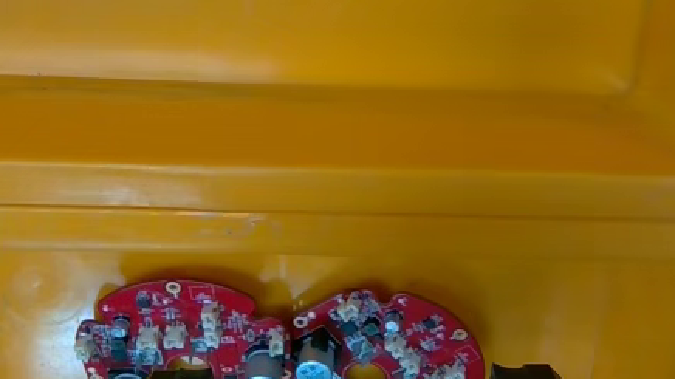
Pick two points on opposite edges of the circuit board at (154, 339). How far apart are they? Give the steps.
Physical size ~ 8.9 cm
Opposite edges: (79, 326), (285, 363)
Size in pixels = sqrt((285 - 79)**2 + (363 - 326)**2) = 209 px
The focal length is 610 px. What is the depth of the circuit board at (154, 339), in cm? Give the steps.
Distance from the camera = focal length * physical size / size in pixels = 610 * 8.9 / 209 = 26.0 cm
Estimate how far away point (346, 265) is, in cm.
26.2
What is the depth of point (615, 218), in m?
0.189
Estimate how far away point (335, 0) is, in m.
0.228
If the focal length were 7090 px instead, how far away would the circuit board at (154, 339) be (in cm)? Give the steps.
Distance from the camera = focal length * physical size / size in pixels = 7090 * 8.9 / 209 = 301.9 cm
